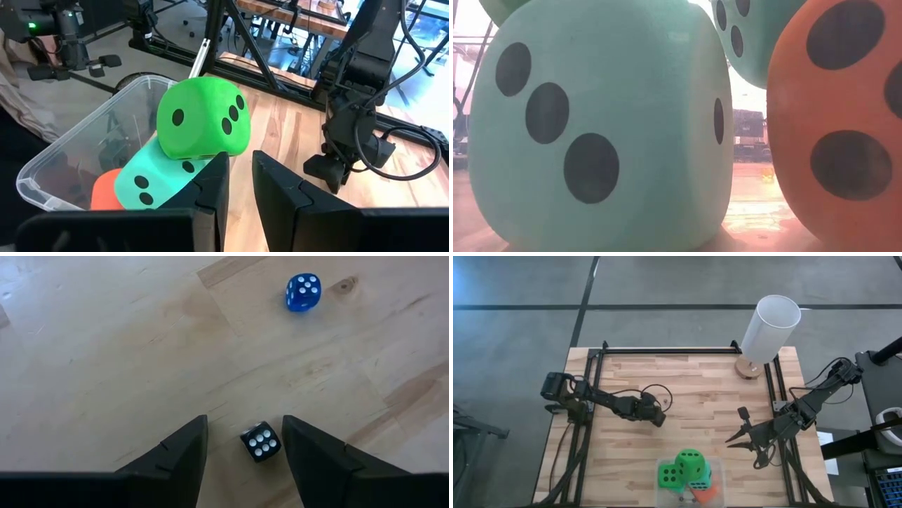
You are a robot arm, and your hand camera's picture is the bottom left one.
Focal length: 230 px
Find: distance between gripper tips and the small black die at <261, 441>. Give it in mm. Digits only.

14

